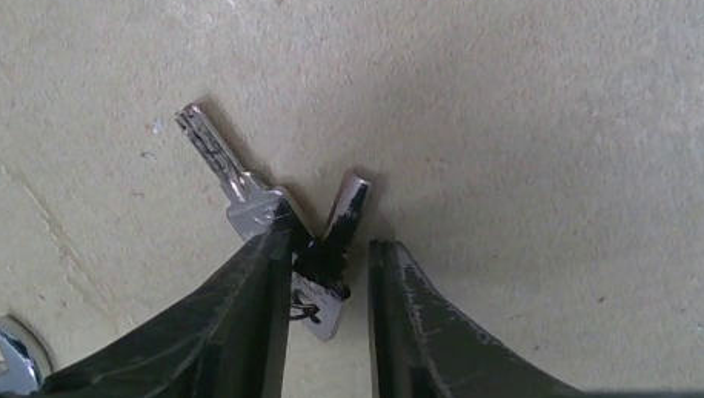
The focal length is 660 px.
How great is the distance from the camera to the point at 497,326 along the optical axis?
0.157 m

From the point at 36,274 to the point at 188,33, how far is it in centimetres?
8.4

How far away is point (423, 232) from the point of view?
5.84 inches

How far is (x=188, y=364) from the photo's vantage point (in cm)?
7.8

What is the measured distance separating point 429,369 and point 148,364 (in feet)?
0.107

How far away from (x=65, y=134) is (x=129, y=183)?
1.9 centimetres

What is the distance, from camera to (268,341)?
0.108m

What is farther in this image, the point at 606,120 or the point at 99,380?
the point at 606,120

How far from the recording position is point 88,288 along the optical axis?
0.576ft

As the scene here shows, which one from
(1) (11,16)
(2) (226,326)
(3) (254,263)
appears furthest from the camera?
(1) (11,16)

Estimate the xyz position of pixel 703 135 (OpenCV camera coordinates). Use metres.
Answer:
(0.068, -0.012, 0.126)

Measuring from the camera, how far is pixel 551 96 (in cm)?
12.8

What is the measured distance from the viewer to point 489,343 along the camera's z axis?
8.8cm

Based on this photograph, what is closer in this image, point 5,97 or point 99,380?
point 99,380

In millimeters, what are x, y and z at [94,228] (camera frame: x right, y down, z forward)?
(-64, 7, 166)

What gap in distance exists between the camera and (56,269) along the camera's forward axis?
0.175m

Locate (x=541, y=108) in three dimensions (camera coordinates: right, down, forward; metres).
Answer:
(0.038, -0.018, 0.130)

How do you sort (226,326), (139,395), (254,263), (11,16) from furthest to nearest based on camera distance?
(11,16)
(254,263)
(226,326)
(139,395)

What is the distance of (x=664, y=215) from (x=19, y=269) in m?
0.159

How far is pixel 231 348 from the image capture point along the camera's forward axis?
0.086 m

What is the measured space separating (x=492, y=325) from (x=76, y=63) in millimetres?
112

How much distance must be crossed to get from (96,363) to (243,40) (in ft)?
0.249

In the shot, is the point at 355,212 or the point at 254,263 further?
the point at 355,212
